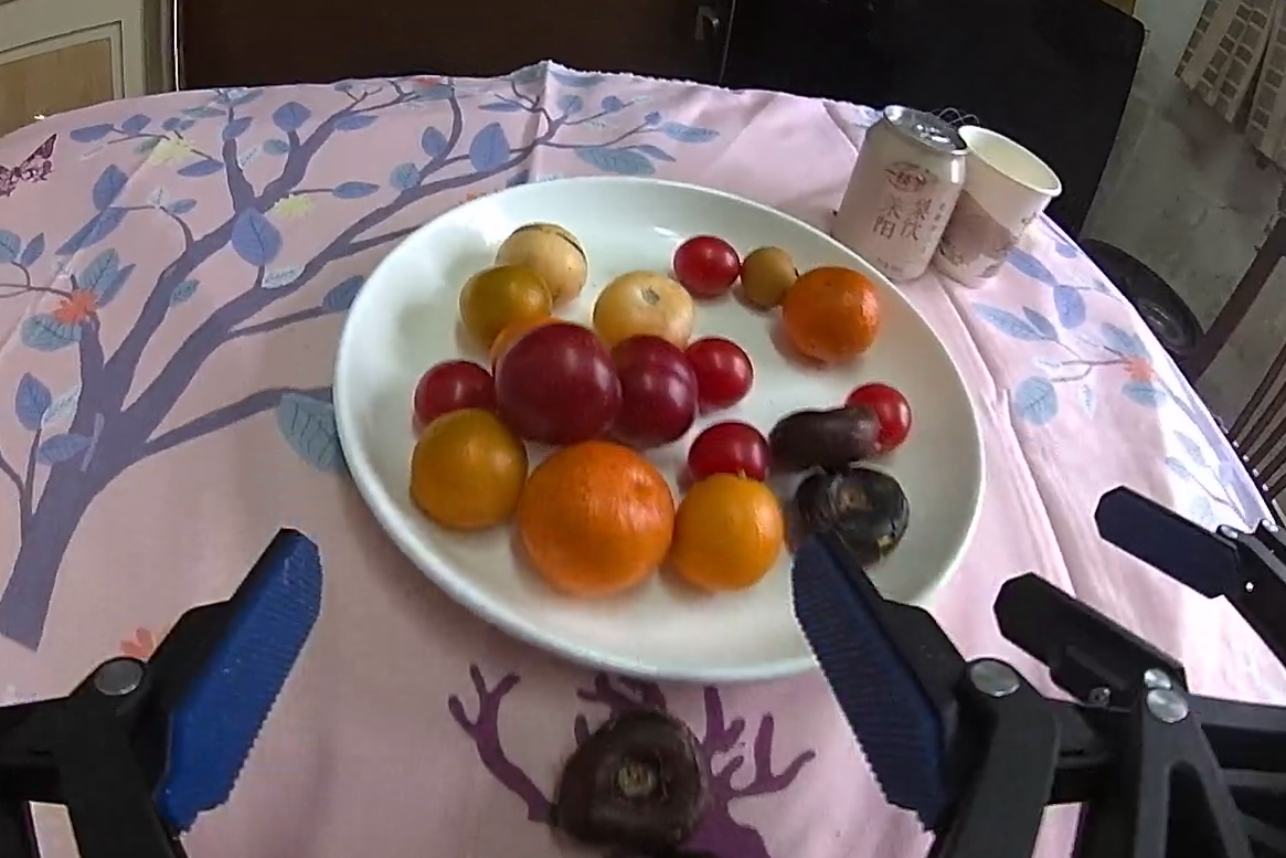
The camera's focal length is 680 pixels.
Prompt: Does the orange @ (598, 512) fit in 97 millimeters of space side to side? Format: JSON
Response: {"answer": true}

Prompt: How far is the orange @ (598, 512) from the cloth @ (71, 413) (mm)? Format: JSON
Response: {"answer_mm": 226}

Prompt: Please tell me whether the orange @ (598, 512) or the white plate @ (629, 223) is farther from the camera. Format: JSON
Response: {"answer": "white plate"}

